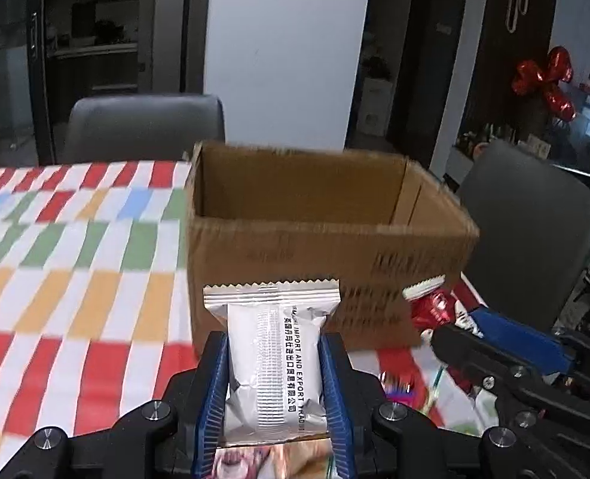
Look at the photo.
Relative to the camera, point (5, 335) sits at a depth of 28 centimetres.
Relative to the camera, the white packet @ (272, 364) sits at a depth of 11 centimetres.
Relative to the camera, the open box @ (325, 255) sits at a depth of 26 centimetres.
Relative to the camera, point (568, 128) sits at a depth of 233 centimetres.
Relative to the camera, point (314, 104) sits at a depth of 142 centimetres.
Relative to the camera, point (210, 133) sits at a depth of 77 centimetres.
